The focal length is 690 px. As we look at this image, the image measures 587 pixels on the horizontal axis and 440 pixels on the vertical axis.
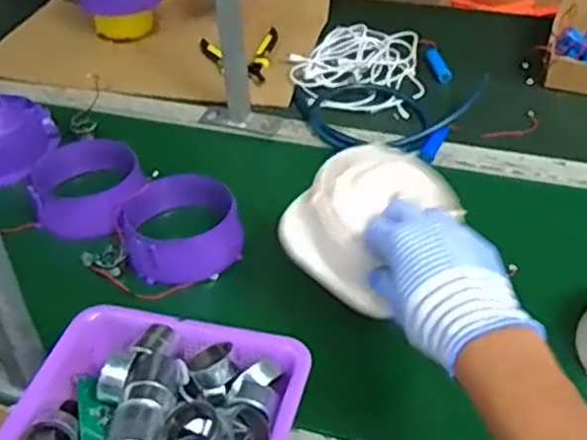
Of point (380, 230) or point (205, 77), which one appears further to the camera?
point (205, 77)

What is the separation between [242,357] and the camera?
0.541 m

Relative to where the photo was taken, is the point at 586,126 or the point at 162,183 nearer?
the point at 162,183

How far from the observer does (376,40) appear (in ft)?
3.372

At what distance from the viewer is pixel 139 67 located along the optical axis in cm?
111.7

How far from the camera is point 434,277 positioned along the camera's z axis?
449 millimetres

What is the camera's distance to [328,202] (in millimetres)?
565

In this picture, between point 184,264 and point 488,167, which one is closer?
point 184,264

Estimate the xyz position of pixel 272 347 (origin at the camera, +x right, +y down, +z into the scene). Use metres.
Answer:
(-0.015, 0.100, 0.541)

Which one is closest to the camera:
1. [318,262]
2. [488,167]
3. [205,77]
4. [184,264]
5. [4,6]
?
[318,262]

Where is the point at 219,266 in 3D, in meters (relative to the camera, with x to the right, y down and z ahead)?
(-0.074, 0.048, 0.703)

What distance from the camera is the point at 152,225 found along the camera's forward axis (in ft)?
2.523

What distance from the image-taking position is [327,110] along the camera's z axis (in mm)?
899

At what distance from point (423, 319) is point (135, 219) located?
1.331ft

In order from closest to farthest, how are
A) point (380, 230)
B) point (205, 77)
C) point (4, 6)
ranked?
point (380, 230) < point (205, 77) < point (4, 6)

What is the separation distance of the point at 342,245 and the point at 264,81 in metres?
0.457

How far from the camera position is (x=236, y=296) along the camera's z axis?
0.829 metres

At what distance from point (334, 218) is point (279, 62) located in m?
0.483

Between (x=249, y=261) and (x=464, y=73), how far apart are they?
1.349ft

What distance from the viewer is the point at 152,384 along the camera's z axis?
0.504 metres

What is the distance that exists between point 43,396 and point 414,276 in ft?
0.925

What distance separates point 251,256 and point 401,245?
401 mm

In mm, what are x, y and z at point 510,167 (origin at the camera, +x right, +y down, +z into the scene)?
(261, -63, 816)
